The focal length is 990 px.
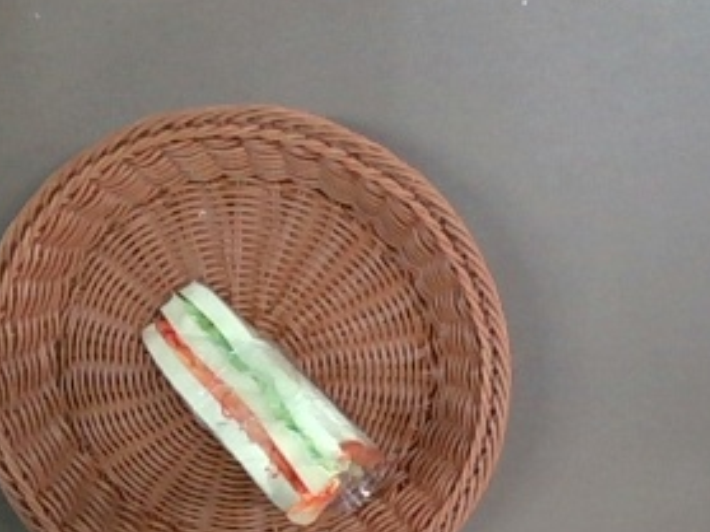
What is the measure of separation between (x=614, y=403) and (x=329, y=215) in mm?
206

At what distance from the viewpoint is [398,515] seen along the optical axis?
0.563 m

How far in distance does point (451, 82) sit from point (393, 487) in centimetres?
23.4

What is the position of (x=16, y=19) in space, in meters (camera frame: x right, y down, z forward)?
(-0.187, -0.134, 0.559)

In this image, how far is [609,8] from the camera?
0.565m

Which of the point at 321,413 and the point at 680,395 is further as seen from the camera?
the point at 680,395

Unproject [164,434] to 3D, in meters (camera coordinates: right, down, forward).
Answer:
(-0.113, 0.100, 0.576)

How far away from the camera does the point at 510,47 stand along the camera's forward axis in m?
0.567

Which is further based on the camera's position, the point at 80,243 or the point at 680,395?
the point at 680,395

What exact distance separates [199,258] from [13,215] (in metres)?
0.112

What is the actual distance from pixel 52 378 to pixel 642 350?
349 mm

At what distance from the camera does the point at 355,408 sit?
0.577 metres

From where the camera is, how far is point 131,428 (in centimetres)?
57.6

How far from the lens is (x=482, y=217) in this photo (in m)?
0.578

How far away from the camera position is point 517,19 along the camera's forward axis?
0.565 metres

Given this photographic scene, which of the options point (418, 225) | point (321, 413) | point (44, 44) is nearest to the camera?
point (321, 413)

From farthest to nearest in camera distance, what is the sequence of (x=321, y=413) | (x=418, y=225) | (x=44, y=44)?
(x=44, y=44), (x=418, y=225), (x=321, y=413)

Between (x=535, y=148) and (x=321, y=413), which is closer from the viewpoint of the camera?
(x=321, y=413)

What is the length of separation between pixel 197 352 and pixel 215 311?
2.5cm

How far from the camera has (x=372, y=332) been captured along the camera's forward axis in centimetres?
57.0

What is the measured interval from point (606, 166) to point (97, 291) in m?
0.299

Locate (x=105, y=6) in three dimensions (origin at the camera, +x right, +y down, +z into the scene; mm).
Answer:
(-137, -141, 559)

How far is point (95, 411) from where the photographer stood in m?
0.574
